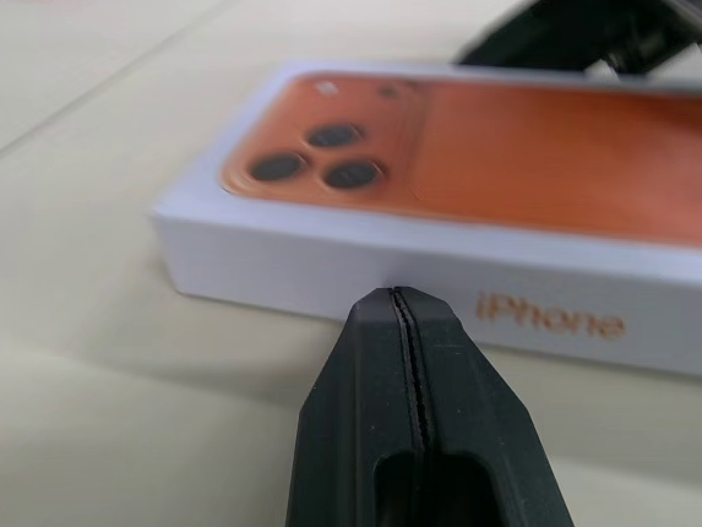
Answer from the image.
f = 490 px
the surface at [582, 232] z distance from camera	3.7 inches
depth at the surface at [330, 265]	4.1 inches
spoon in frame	false
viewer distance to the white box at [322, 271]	4.2 inches
